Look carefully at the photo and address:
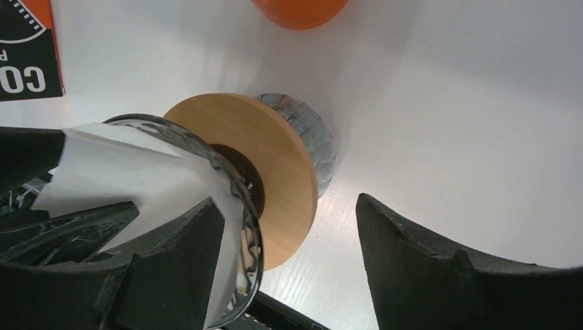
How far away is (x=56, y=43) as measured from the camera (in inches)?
13.67

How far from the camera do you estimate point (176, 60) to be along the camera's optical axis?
298 millimetres

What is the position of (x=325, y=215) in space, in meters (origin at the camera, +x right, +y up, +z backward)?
(0.031, -0.049, -0.289)

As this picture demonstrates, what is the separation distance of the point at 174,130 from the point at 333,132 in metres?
0.17

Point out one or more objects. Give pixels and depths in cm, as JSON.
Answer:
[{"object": "dripper", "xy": [261, 137], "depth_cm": 17.1}]

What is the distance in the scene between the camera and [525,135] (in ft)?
0.70

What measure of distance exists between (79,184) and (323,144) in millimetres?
170

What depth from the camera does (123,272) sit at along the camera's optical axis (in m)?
0.06

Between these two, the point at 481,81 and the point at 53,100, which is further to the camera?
the point at 53,100

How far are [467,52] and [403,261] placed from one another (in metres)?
0.19

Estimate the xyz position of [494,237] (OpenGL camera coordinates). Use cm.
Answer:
(16.4, -5.9, -24.1)

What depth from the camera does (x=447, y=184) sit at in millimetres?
243

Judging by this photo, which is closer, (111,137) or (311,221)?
(111,137)

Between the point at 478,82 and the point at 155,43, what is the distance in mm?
297

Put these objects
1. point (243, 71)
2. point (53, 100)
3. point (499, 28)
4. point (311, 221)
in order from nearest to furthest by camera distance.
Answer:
point (311, 221), point (499, 28), point (243, 71), point (53, 100)

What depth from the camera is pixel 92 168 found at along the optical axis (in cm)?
12.5

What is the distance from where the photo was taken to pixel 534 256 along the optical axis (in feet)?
0.77

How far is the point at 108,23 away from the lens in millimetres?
314
